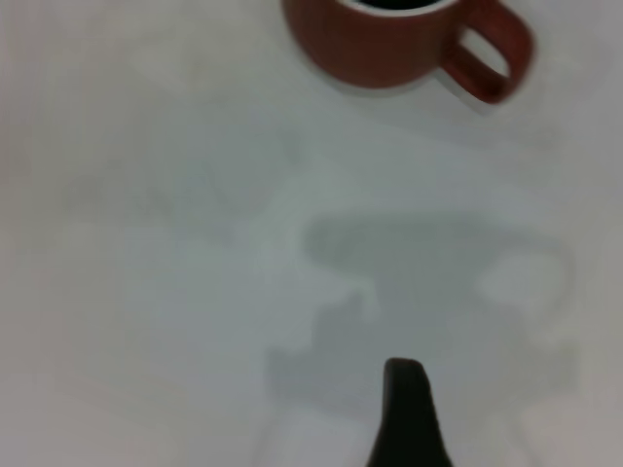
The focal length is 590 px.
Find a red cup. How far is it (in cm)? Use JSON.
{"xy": [368, 46], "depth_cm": 28.0}
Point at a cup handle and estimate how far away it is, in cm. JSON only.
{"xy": [494, 21], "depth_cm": 27.8}
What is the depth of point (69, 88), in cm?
31.8
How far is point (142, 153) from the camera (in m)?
0.318
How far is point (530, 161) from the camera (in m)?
0.330
